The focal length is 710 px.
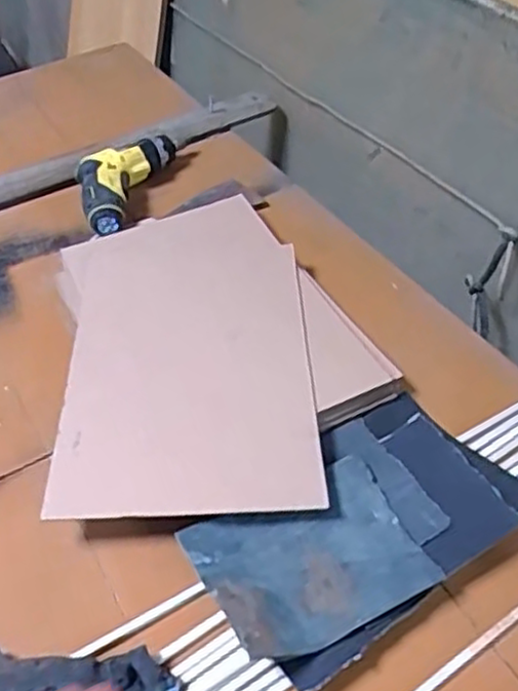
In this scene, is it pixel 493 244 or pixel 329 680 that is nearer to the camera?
pixel 329 680

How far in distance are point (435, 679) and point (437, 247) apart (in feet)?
1.544

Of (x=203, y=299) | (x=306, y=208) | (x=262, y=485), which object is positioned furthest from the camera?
(x=306, y=208)

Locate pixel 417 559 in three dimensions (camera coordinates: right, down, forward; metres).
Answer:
(0.110, 0.147, 0.519)

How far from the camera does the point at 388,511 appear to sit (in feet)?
1.795

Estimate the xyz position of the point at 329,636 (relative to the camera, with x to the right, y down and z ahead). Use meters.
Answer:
(0.045, 0.188, 0.489)

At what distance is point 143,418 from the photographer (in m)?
0.588

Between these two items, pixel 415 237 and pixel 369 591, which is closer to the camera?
pixel 369 591

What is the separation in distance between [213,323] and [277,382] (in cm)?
9.2

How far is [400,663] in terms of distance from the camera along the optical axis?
49.4 centimetres

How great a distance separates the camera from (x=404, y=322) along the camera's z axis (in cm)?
70.8

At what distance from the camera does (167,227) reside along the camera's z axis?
758 mm

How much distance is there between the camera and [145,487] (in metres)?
0.542

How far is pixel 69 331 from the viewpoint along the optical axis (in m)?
0.677

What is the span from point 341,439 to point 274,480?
77mm

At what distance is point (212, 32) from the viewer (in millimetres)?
1104

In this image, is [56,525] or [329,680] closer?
[329,680]

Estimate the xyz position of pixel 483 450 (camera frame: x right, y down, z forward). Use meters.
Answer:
(0.182, 0.083, 0.599)

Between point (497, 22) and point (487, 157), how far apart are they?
0.127 meters

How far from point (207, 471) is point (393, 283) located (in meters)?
0.302

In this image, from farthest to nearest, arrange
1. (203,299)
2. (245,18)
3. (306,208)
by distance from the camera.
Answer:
(245,18) > (306,208) > (203,299)

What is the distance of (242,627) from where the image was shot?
1.535ft
